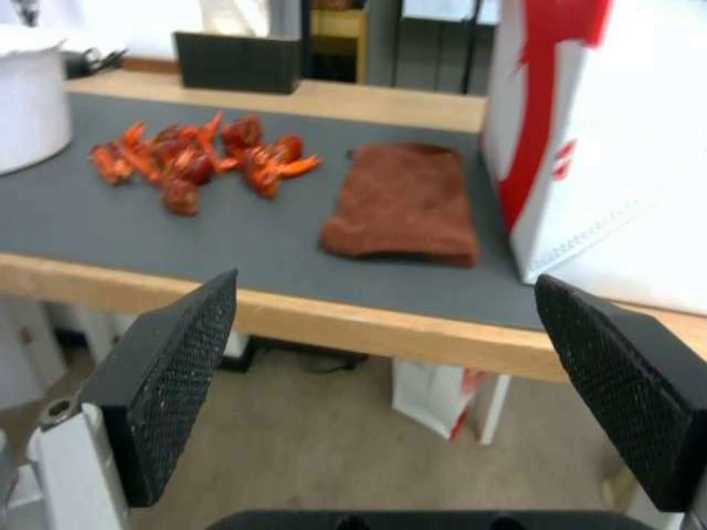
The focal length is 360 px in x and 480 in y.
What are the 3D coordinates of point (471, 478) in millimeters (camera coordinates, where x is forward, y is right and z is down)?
(1075, 349, 468)

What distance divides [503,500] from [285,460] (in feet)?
2.11

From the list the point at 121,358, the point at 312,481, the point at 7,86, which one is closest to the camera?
the point at 121,358

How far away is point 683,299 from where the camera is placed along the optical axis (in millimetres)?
271

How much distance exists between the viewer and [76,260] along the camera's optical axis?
28.3 cm

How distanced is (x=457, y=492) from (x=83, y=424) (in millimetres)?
1143

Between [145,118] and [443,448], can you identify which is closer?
[145,118]

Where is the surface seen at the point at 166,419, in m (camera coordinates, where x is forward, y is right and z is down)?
(0.078, -0.041, 0.024)

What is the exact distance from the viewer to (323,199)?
380mm

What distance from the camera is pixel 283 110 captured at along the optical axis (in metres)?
0.64

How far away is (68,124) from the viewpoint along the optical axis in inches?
17.79

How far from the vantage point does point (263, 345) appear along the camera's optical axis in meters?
1.38

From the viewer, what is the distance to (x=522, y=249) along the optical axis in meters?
0.29

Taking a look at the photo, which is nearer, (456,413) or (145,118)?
(145,118)

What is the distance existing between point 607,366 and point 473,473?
44.47 inches

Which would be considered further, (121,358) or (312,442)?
(312,442)

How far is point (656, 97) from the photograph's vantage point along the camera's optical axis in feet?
0.74

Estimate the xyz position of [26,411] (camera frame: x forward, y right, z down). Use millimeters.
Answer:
(1160, -1063, 341)

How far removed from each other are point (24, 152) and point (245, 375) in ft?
3.23

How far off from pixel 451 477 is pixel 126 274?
103.5 cm

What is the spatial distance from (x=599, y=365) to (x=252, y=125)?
429mm

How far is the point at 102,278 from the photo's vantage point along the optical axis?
0.27 meters

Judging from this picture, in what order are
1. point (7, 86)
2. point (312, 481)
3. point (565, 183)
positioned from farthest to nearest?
point (312, 481), point (7, 86), point (565, 183)
